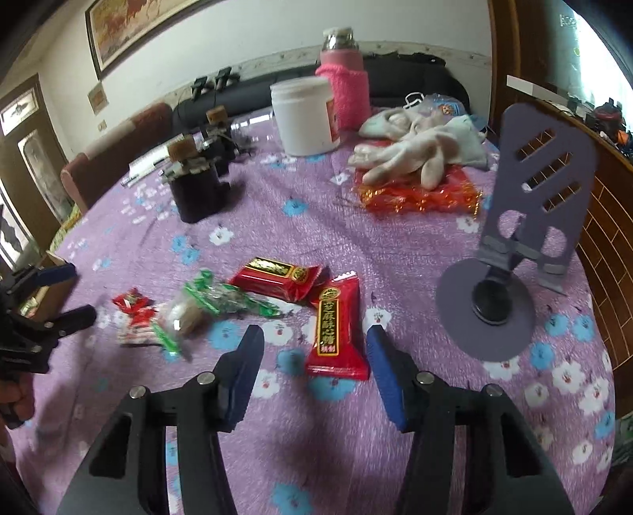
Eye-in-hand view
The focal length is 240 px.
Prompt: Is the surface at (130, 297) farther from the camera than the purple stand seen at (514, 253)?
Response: yep

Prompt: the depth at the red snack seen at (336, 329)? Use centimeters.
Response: Roughly 12.6 cm from the viewpoint.

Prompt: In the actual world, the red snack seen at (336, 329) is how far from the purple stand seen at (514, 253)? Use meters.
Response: 0.102 m

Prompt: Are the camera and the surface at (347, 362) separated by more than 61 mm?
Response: yep

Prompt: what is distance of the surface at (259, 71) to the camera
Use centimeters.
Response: The surface at (259, 71) sits about 114.8 cm away.

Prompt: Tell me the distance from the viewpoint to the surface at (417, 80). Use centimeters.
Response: The camera is 90.6 cm from the surface at (417, 80).

